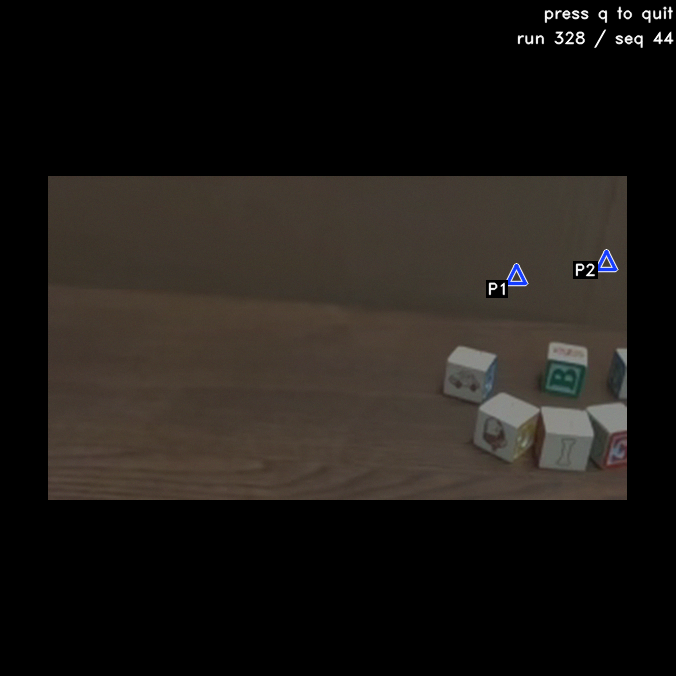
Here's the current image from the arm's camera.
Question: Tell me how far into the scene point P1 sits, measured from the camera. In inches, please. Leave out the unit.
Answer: 23.5

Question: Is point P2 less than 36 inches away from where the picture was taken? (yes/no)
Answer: yes

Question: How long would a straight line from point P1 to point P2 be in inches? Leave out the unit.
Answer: 3.3

